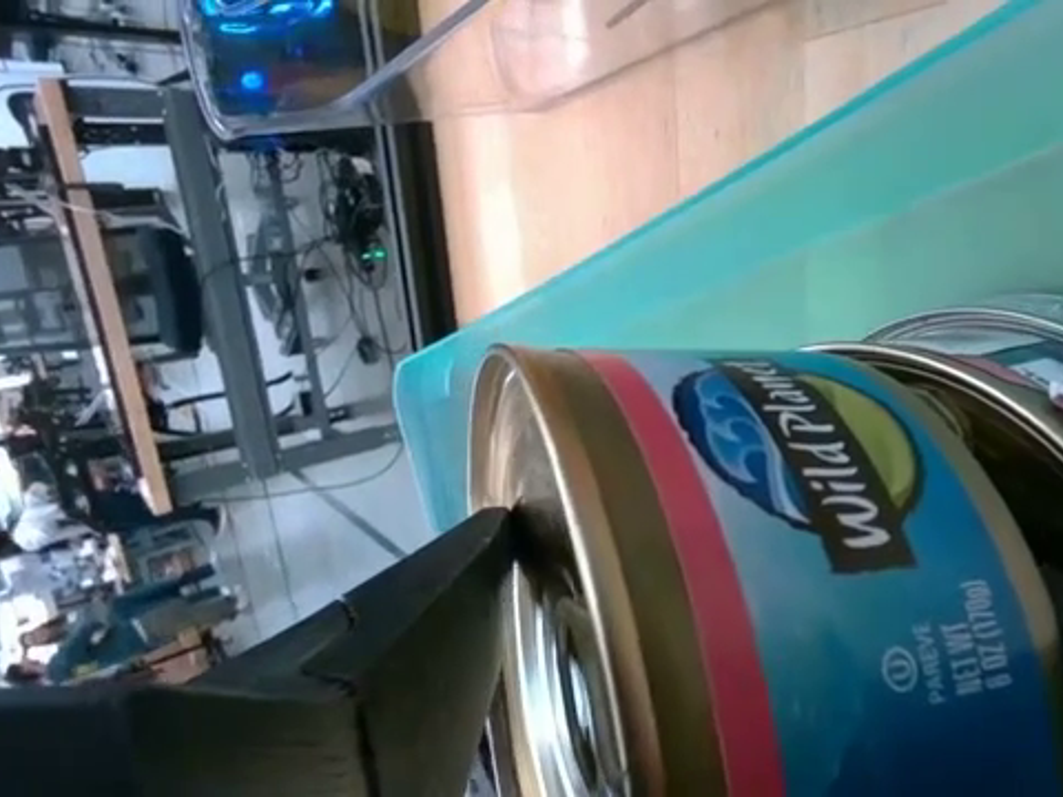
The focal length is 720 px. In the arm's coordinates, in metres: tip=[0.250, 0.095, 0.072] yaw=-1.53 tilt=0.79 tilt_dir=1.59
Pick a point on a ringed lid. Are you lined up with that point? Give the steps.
Ringed lid: at (550, 643)
Where the gripper would land, going straight down: (698, 531)
Offset right in the image: about -0.003 m
Offset up in the image: about -0.009 m
Image right, in the arm's axes = (cos(yaw), sin(yaw)) = (cos(-1.53), sin(-1.53)) = (0.041, -0.999)
Image up, in the arm's axes = (-sin(yaw), cos(yaw)) = (0.999, 0.041)
Move = offset right * image right + offset up * image up = -0.003 * (0.041, -0.999) + (-0.009) * (0.999, 0.041) = (-0.009, 0.003) m
Goal = tip + move = (0.250, 0.095) + (-0.009, 0.003) = (0.241, 0.098) m
Distance to move = sqrt((-0.009)^2 + 0.003^2) = 0.009 m
Lined up (within 0.02 m)? 0.009 < 0.02, so yes
